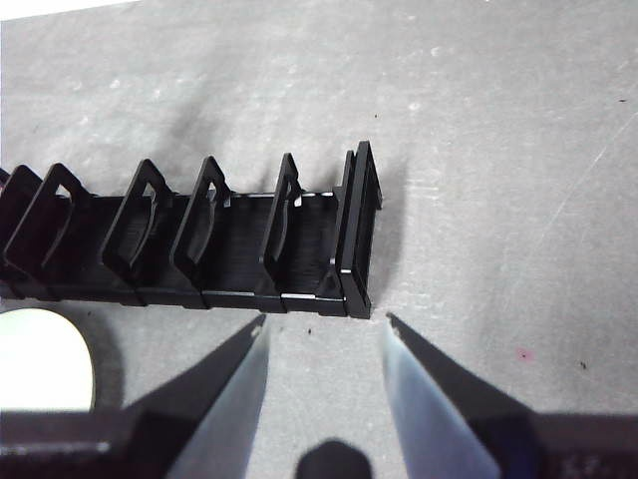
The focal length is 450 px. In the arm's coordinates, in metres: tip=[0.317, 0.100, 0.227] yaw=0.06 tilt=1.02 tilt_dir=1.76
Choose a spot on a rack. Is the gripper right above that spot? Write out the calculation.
Rack: pixel (284, 249)
Spot straight below the gripper: (388, 462)
Offset right in the image ~ -0.075 m
Offset up in the image ~ 0.163 m
Image right, in the arm's axes = (cos(yaw), sin(yaw)) = (cos(0.06), sin(0.06)) = (0.998, 0.060)
Image up, in the arm's axes = (-sin(yaw), cos(yaw)) = (-0.060, 0.998)
Move = offset right * image right + offset up * image up = -0.075 * (0.998, 0.060) + 0.163 * (-0.060, 0.998) = (-0.085, 0.158) m
Target = tip + move = (0.317, 0.100) + (-0.085, 0.158) = (0.232, 0.258) m
Distance to move = sqrt((-0.085)**2 + 0.158**2) = 0.179 m
Lined up (within 0.02 m)? 0.179 >= 0.02, so no
